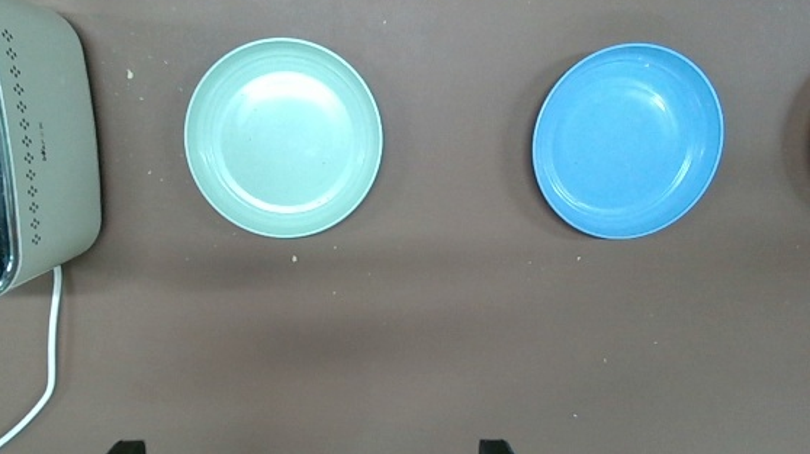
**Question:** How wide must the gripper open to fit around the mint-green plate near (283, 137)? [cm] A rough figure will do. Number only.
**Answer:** 20

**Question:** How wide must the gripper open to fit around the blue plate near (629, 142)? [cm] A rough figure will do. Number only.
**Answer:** 19

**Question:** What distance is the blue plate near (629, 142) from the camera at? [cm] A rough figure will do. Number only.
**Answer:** 58

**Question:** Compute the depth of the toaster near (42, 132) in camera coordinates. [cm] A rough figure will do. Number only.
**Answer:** 47

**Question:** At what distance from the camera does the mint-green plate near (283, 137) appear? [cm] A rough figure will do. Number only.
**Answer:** 58

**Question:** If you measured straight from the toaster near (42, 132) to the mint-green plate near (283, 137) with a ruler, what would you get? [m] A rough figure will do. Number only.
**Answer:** 0.22

